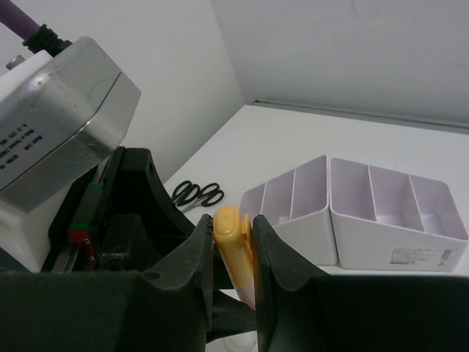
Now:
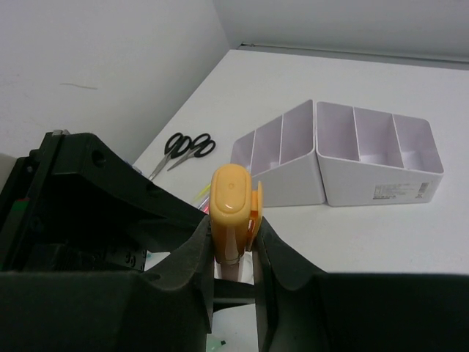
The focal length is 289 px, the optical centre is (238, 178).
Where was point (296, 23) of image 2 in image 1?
[309, 85]
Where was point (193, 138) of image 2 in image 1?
[201, 187]
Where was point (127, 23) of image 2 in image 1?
[150, 76]
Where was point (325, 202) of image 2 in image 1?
[337, 264]
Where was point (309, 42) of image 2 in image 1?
[321, 102]
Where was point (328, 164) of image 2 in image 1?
[342, 222]
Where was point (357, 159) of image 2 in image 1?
[373, 219]
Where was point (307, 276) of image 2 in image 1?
on the gripper
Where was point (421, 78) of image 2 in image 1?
[435, 141]
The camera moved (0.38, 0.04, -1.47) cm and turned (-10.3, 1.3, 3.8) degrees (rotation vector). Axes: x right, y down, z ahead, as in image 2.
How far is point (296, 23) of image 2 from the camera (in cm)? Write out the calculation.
Match in image 1: (309, 85)
Lens distortion: small
Corrected for the turn = (309, 85) rotated by (10.3, -1.3, -3.8) degrees = (299, 19)
Parallax in y = 19 - 23 = -4 px, too small to triangulate
Depth: about 69.6 cm
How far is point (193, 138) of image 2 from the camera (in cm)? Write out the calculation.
Match in image 1: (201, 187)
Lens distortion: small
Corrected for the turn = (201, 187) rotated by (10.3, -1.3, -3.8) degrees = (193, 137)
Parallax in y = 137 - 138 = -1 px, too small to triangulate
Depth: about 63.3 cm
